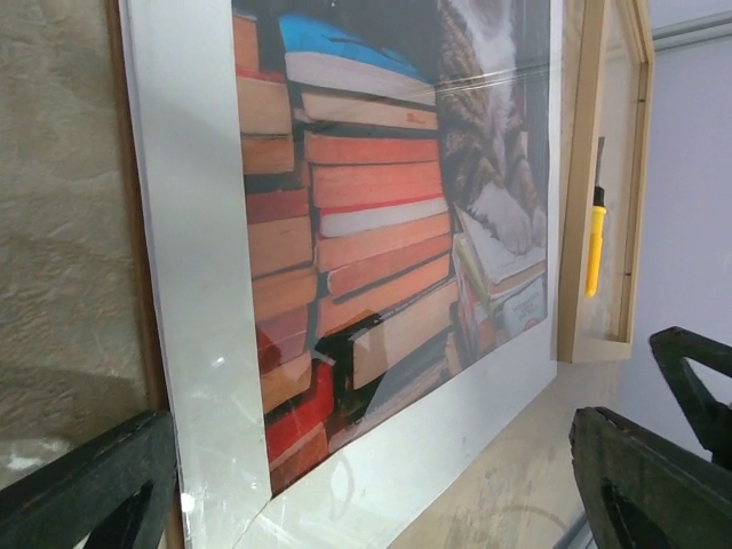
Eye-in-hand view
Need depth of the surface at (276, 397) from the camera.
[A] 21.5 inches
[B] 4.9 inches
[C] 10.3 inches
B
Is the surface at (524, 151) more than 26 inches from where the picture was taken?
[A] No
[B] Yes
A
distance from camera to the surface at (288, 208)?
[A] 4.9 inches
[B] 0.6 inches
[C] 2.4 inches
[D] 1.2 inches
A
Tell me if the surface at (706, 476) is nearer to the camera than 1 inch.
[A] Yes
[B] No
B
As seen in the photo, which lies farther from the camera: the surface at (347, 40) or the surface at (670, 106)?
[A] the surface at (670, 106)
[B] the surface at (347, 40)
A
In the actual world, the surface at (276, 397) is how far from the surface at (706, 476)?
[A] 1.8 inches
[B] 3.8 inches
B
